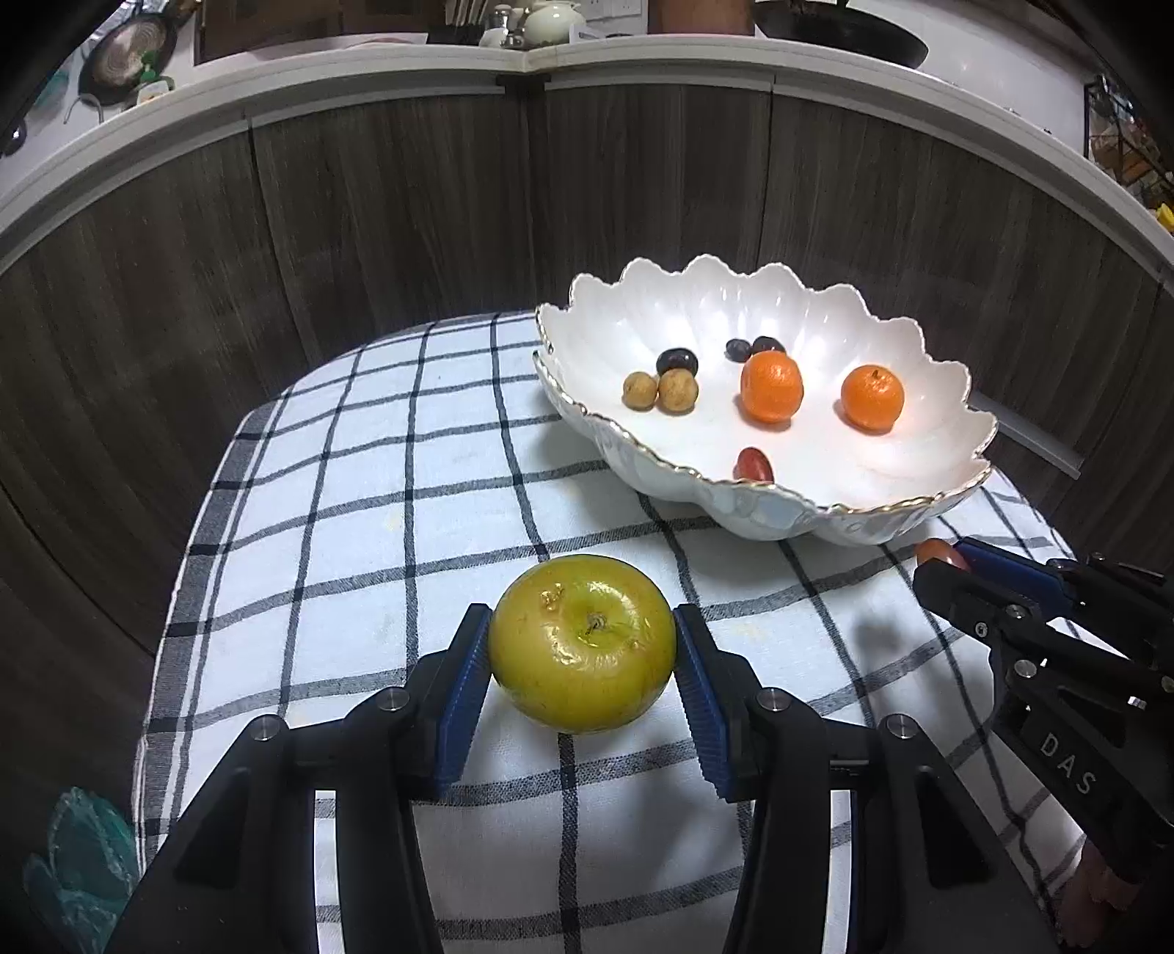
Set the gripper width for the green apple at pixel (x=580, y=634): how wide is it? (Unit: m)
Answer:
about 0.04 m
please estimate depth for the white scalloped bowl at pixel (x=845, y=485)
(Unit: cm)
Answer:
about 23 cm
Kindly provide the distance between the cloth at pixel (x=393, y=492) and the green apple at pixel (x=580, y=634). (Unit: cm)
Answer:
about 18 cm
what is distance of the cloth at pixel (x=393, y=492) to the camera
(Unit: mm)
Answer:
about 237 mm
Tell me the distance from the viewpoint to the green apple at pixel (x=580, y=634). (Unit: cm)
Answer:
about 10 cm
